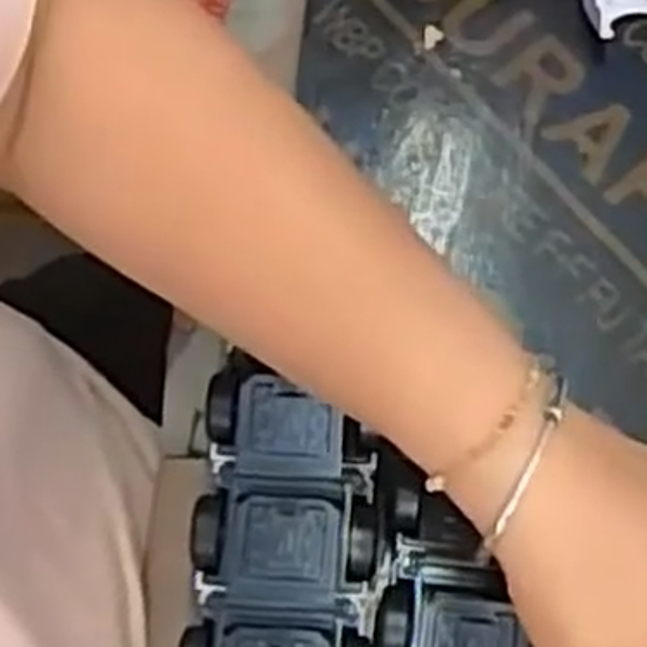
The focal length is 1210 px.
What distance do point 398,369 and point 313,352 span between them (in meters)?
0.028

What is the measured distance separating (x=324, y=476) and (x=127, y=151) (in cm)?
13.6

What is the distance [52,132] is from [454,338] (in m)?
0.126

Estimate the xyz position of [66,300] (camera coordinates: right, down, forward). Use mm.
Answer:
(-111, -11, 540)

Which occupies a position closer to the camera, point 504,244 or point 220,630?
point 220,630

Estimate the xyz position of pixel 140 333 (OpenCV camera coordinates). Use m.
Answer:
(-0.079, 0.004, 0.543)

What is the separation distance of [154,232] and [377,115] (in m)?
0.175

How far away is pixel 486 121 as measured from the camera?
0.500 m

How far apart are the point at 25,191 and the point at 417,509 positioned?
16.7 centimetres

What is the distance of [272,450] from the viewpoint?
16.31 inches

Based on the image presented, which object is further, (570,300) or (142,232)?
(570,300)

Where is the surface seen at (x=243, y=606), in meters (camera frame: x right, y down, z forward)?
(-0.026, 0.092, 0.409)

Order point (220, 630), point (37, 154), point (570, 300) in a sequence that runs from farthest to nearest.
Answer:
point (570, 300) > point (220, 630) > point (37, 154)

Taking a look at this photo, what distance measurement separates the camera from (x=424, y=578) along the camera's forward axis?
1.354 feet

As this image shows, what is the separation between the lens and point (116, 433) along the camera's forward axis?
492mm

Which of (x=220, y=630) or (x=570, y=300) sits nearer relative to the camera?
(x=220, y=630)

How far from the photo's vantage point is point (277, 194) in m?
0.339

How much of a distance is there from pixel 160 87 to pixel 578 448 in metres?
0.152

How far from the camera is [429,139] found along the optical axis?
0.498 m

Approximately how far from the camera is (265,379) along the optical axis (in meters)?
0.410

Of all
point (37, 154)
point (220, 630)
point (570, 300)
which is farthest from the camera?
point (570, 300)

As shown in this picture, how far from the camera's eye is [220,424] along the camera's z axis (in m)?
0.424

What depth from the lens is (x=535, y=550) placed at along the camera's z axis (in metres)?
0.328
